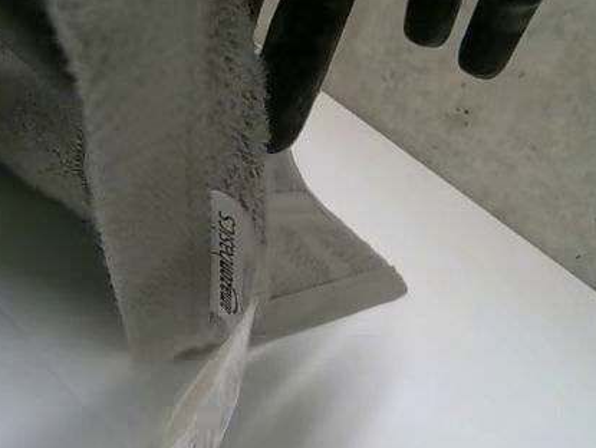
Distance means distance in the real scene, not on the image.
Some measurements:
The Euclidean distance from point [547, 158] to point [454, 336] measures 282 mm.
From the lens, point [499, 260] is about 566 mm away.
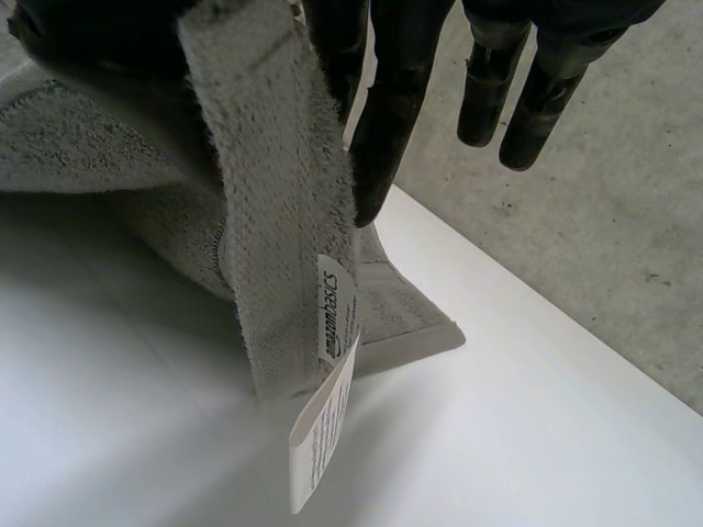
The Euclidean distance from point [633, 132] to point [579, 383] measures 323 mm.
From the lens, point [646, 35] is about 520 mm away.
